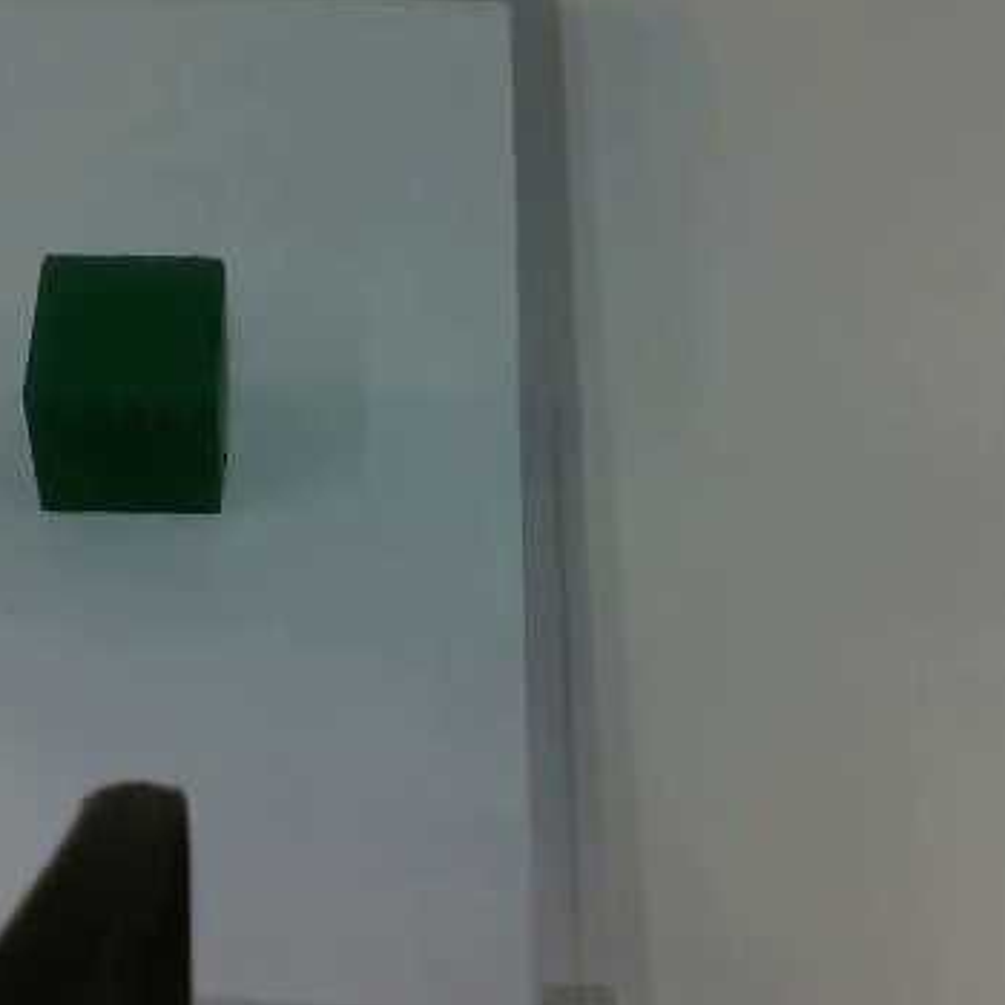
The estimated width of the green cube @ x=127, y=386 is 5.0 cm.
